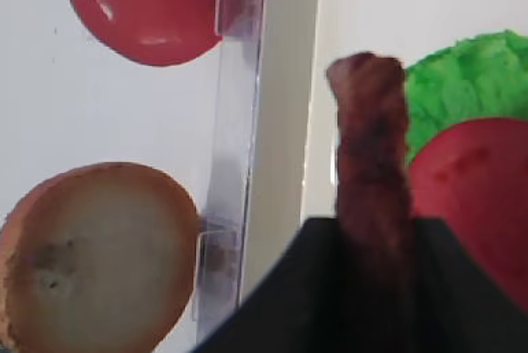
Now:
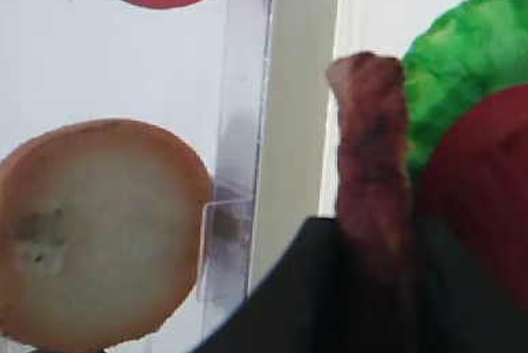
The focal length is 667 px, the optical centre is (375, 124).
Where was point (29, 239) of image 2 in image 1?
[45, 267]
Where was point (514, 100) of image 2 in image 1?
[463, 132]
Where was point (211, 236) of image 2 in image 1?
[203, 263]
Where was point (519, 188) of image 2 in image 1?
[468, 198]
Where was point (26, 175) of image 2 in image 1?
[44, 211]
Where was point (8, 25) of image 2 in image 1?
out of view
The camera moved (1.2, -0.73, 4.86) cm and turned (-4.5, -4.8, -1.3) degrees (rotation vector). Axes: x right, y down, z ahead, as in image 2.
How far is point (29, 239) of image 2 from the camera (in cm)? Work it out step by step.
Match in image 1: (45, 267)
Lens distortion: small
Without the rotation = (45, 267) rotated by (4.5, 4.8, 1.3) degrees = (113, 202)
Parallax in x = 113 - 29 = 84 px
Pixels from centre = 113 - 375 = -262 px
Depth = (focal length · move right - pixels from centre · move ahead) / parallax = (667 · 1.2 - (-262) · 4.86) / 84 = (800.4 - (-1273.32)) / 84 = 2073.72 / 84 = 24.7 cm
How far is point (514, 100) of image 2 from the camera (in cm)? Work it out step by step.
Match in image 1: (463, 132)
Lens distortion: small
Without the rotation = (463, 132) rotated by (4.5, 4.8, 1.3) degrees = (521, 82)
Parallax in y = 82 - 100 = -18 px
Pixels from centre = 82 - 124 = -42 px
Depth = (focal length · move down - pixels from centre · move ahead) / parallax = (667 · (-0.73) - (-42) · 4.86) / (-18) = (-486.91 - (-204.12)) / (-18) = -282.79 / (-18) = 15.7 cm
